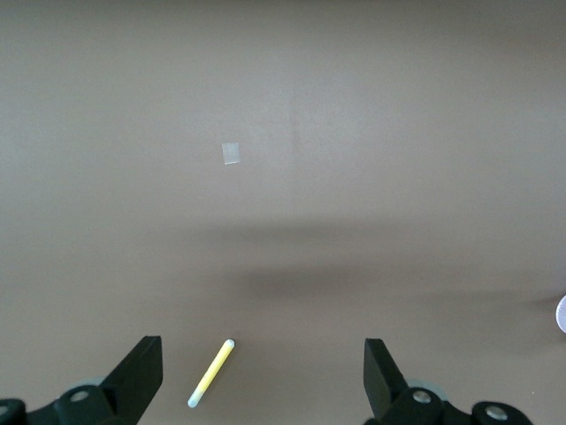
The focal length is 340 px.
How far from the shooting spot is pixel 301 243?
527mm

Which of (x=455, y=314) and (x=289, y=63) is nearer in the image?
(x=289, y=63)

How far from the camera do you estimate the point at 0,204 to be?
52.4cm

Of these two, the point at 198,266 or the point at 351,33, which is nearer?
the point at 351,33

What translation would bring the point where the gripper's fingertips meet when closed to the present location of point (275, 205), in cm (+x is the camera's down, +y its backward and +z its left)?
(-7.8, -35.5, 0.5)

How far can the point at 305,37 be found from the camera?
485mm

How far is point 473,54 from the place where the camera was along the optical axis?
48.5 centimetres

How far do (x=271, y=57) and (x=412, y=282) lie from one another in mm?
397

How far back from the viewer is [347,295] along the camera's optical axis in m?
0.54

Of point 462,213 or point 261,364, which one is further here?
point 261,364

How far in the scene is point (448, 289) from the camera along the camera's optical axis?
21.04 inches

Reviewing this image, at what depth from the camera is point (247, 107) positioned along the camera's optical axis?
0.50 meters

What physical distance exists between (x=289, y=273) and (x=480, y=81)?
15.60 inches

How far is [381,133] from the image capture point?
0.50m

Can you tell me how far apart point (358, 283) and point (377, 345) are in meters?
0.41

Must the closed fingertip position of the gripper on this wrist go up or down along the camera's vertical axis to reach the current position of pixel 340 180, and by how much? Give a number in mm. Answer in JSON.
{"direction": "up", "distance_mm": 116}

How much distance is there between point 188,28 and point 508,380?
2.417 ft

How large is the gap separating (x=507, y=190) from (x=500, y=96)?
13.8 cm

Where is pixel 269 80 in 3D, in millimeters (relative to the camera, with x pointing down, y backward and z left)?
(-196, -494, 24)

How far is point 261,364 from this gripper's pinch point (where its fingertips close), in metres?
0.43

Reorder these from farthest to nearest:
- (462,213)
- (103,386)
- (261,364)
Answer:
(261,364)
(462,213)
(103,386)

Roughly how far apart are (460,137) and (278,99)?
10.77 inches

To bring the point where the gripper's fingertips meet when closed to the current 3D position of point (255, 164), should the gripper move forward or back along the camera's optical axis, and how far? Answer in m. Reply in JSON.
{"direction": "forward", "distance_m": 0.347}

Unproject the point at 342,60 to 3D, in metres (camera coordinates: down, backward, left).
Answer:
(-0.223, -0.488, -0.081)

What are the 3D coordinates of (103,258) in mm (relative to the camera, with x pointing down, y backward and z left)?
(67, -534, 287)

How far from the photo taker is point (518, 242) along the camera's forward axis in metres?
0.52

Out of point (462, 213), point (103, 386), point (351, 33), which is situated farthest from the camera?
point (462, 213)
